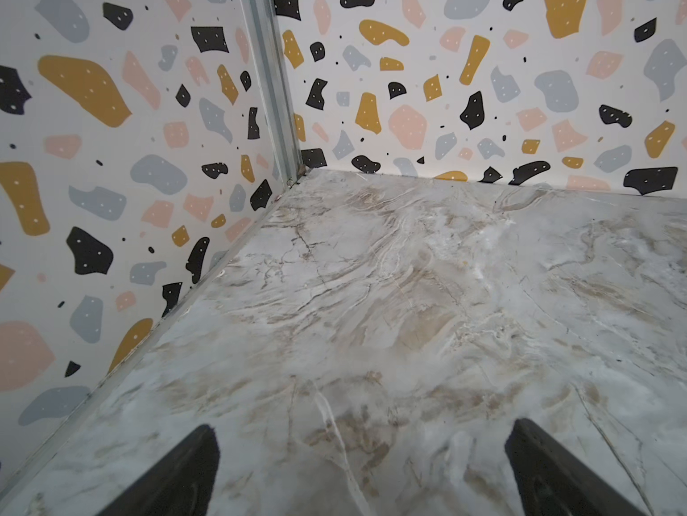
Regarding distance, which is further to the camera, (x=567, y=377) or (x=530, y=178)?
(x=530, y=178)

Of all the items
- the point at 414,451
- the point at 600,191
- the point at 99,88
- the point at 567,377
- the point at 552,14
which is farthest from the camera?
the point at 600,191

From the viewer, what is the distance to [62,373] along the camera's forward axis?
0.266 meters

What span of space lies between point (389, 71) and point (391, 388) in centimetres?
39.1

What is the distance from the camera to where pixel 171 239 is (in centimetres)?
35.3

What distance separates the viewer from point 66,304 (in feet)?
0.874

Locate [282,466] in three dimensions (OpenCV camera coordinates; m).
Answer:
(-0.036, 0.118, 0.180)

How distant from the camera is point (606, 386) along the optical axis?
0.191 metres

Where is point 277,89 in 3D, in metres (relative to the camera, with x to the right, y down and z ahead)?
(-0.096, -0.232, 0.461)

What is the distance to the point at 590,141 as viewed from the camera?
1.258ft

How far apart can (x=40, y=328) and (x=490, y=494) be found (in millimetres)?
342

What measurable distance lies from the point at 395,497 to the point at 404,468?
0.048ft

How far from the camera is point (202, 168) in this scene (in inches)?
15.09

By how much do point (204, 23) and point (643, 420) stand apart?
524 mm

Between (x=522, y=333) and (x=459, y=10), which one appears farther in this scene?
(x=459, y=10)

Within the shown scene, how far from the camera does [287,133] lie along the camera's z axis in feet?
1.626

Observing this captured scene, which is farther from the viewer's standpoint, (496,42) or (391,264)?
(496,42)

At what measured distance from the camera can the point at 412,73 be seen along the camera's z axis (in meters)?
0.413

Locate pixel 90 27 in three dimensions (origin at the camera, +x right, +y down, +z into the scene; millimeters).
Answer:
(-204, -175, 265)

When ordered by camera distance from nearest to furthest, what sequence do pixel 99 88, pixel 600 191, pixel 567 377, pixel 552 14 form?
pixel 567 377
pixel 99 88
pixel 552 14
pixel 600 191

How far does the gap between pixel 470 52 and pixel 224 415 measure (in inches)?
17.84

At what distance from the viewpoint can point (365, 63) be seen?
425 millimetres

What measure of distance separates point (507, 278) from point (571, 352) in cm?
8.1
